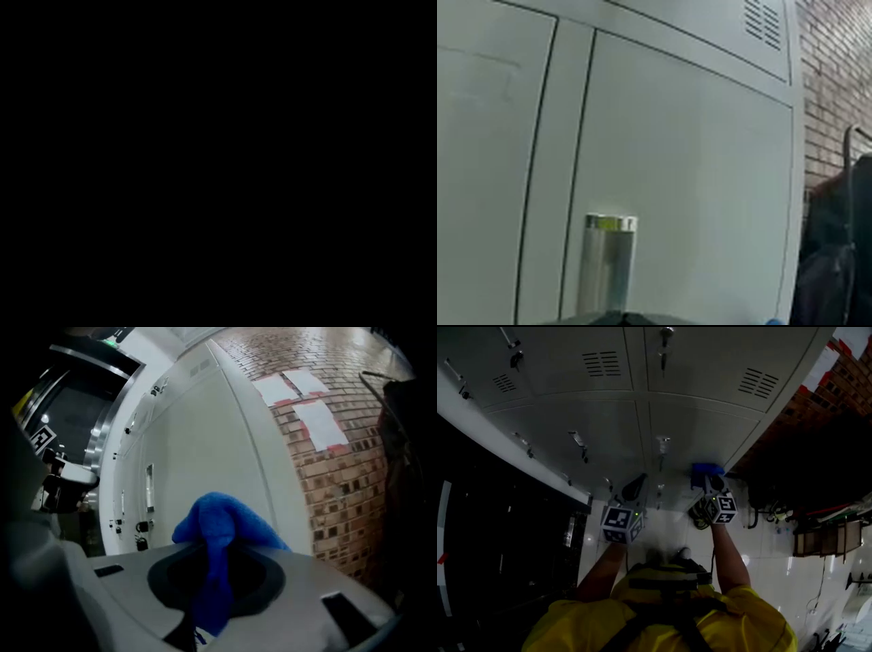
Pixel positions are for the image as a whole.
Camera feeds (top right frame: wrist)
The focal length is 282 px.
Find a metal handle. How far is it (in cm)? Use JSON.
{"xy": [605, 258], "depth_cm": 20.8}
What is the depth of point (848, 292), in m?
0.61
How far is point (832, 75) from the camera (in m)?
1.18
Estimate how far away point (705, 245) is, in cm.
25.2
